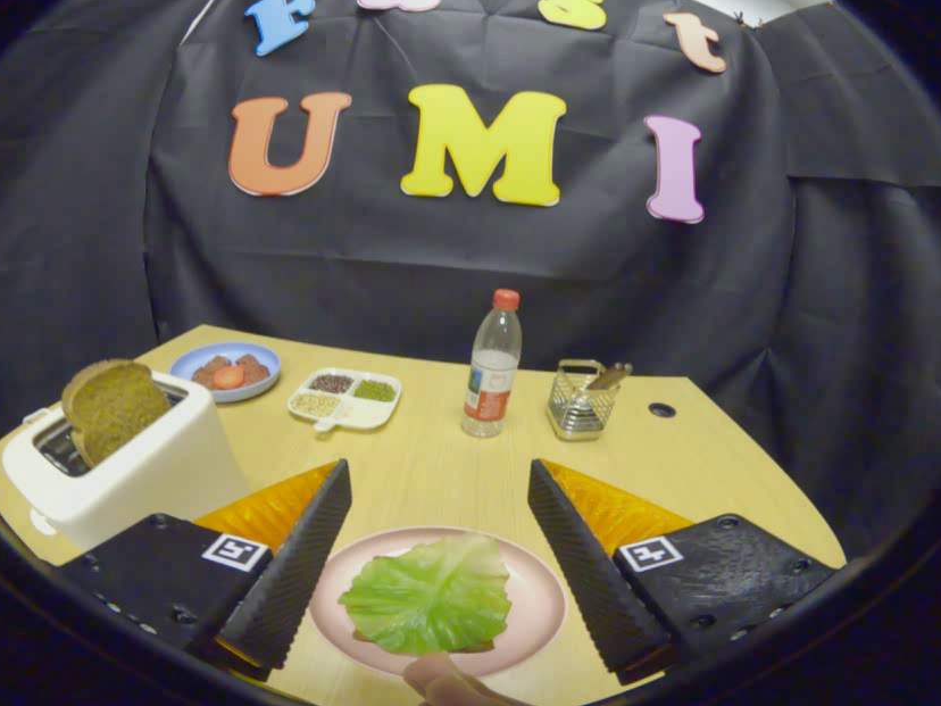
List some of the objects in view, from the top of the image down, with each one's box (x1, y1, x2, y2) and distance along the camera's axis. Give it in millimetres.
- yellow letter: [401, 84, 566, 206]; 720 mm
- orange letter: [228, 92, 351, 196]; 716 mm
- plastic bottle: [461, 289, 523, 438]; 450 mm
- metal wire basket: [547, 359, 621, 441]; 481 mm
- white divided tray: [288, 367, 402, 432]; 489 mm

